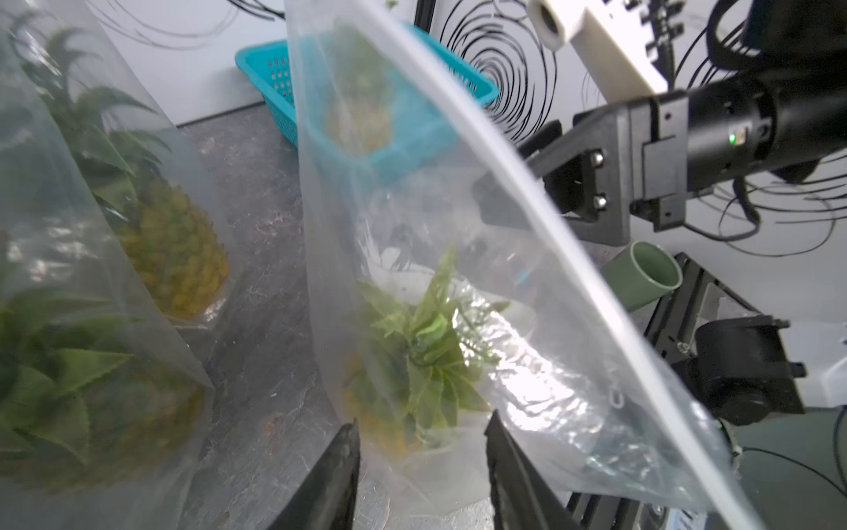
In camera coordinates, the bag at pixel (107, 387) has a depth of 16.0 centimetres.
The gap between the jaw tips and the pineapple at pixel (163, 229) is about 26.4 centimetres.
